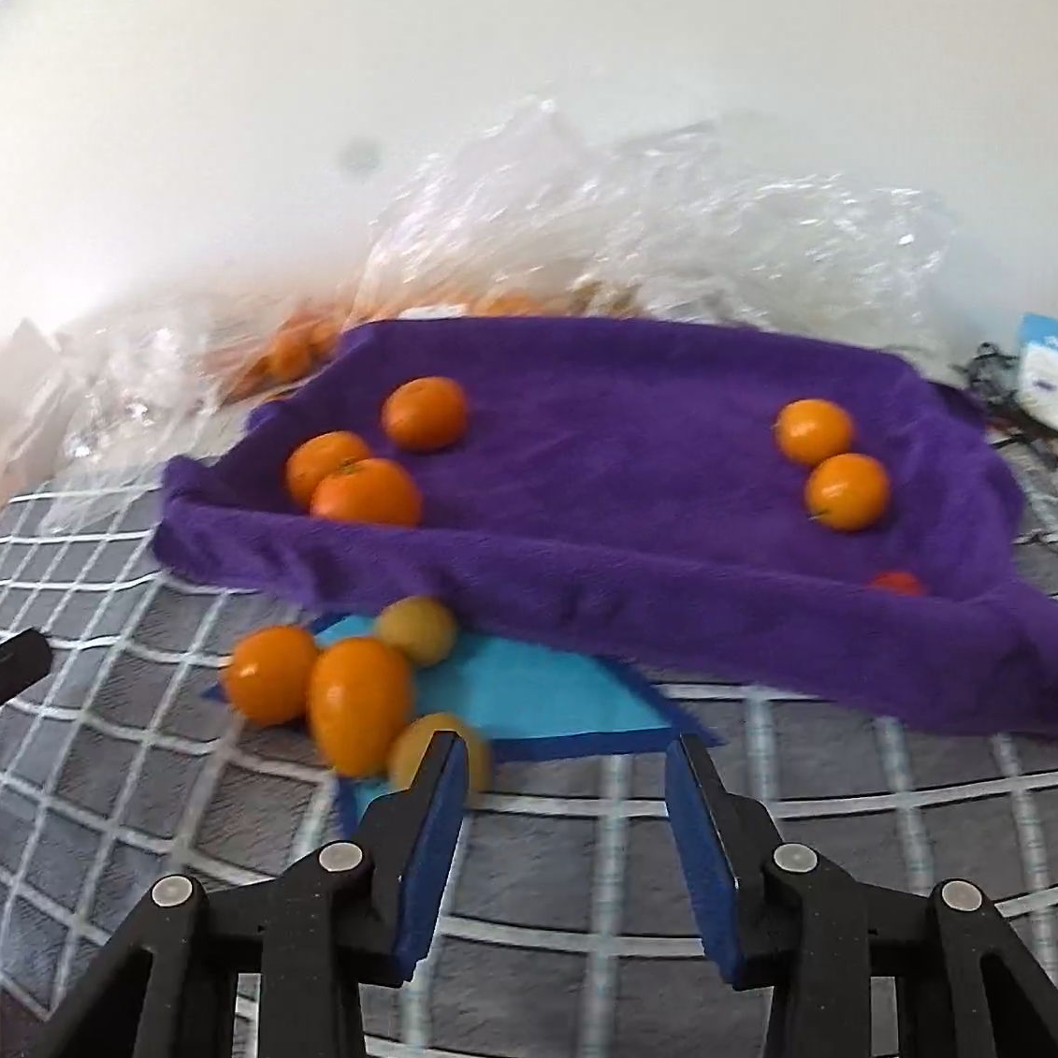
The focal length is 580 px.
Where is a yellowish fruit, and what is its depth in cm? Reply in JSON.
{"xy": [420, 629], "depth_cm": 17.7}
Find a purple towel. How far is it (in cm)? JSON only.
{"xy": [617, 507], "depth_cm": 23.1}
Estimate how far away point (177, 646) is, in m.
0.199
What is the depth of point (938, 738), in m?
0.150
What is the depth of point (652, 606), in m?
0.167
